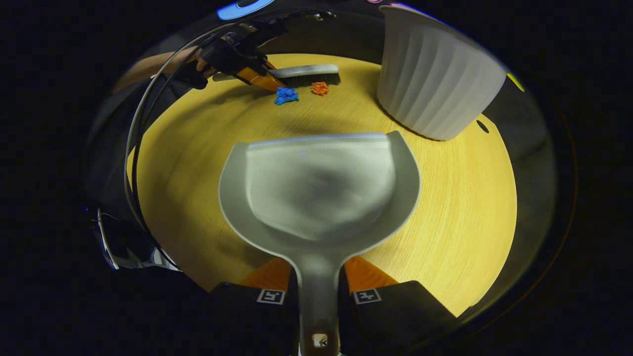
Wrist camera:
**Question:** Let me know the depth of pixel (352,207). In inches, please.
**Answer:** 6.4

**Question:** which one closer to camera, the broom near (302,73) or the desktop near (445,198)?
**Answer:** desktop

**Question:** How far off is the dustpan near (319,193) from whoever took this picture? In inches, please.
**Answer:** 6.7

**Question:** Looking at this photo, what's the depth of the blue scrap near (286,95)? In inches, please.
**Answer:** 9.5

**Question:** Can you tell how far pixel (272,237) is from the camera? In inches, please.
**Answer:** 5.7

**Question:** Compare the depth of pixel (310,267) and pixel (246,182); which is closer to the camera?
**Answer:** pixel (310,267)

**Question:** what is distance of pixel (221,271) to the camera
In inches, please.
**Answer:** 6.0

